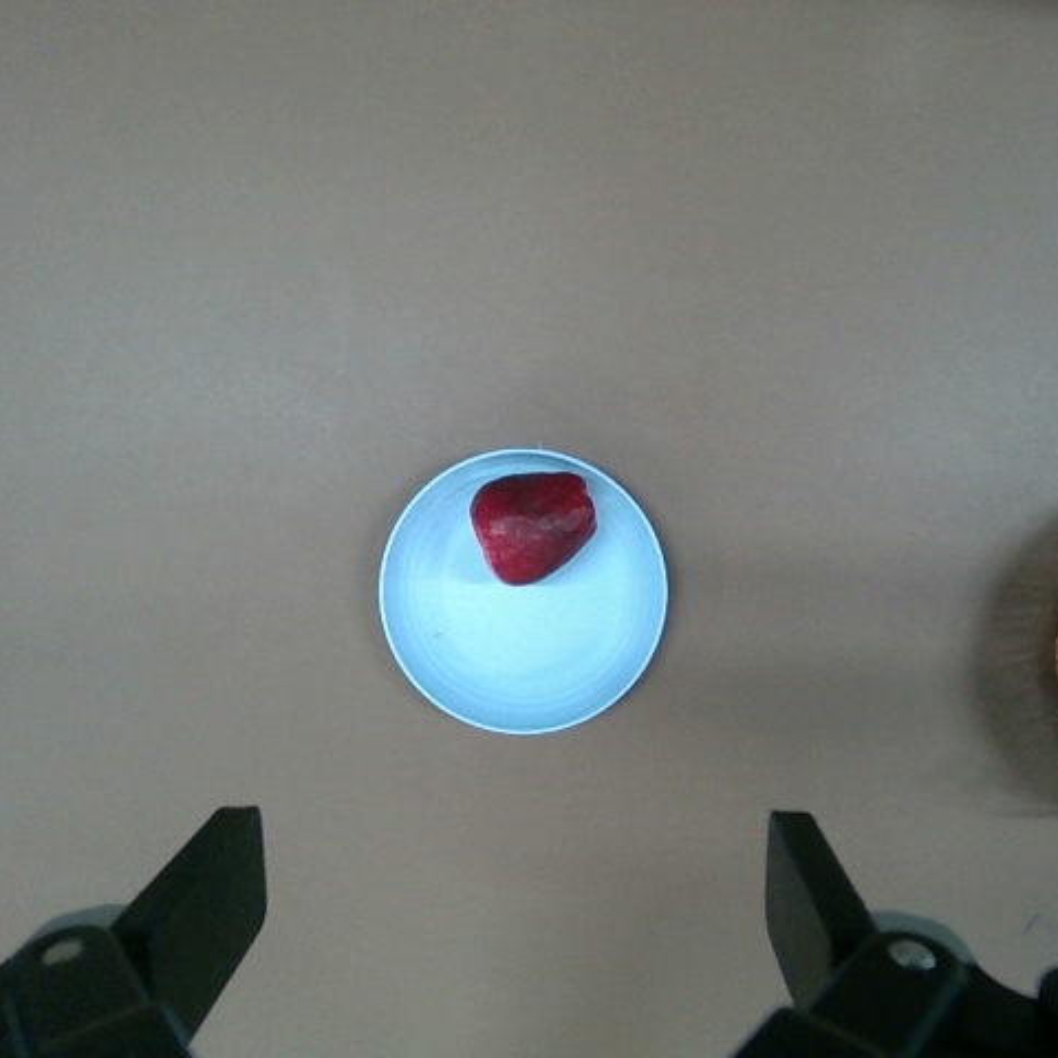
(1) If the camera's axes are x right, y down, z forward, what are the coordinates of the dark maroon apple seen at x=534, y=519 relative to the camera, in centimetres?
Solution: (-2.2, -1.2, 53.7)
